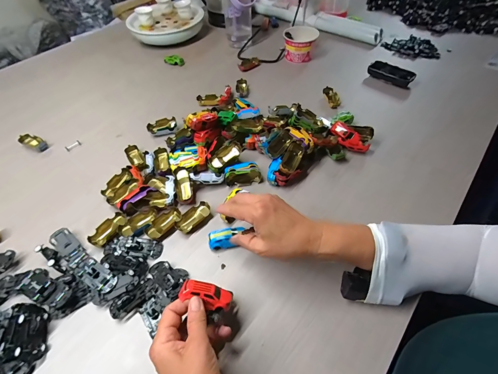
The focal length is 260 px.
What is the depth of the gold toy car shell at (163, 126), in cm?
59.6
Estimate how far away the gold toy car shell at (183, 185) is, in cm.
48.4
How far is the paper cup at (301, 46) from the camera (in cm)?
74.9
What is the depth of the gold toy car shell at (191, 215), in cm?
45.1
